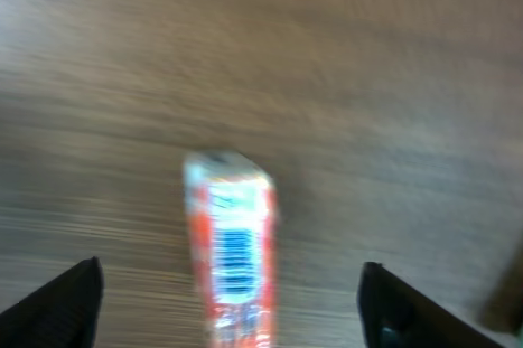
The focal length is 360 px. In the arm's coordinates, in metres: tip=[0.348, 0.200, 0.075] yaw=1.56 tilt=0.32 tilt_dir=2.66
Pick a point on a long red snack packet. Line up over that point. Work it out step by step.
Long red snack packet: pixel (230, 193)
Going straight down, the gripper lands at: (217, 235)
Offset right in the picture: about 0.004 m
Offset up in the picture: about 0.015 m
Picture right, in the arm's axes = (cos(yaw), sin(yaw)) = (cos(1.56), sin(1.56)) = (0.011, 1.000)
Picture up, in the arm's axes = (-sin(yaw), cos(yaw)) = (-1.000, 0.011)
Move = offset right * picture right + offset up * picture up = 0.004 * (0.011, 1.000) + 0.015 * (-1.000, 0.011) = (-0.015, 0.004) m
Goal = tip + move = (0.348, 0.200) + (-0.015, 0.004) = (0.333, 0.204) m
Distance to move = sqrt((-0.015)^2 + 0.004^2) = 0.016 m
Lined up before moving (within 0.02 m)? 0.016 < 0.02, so yes
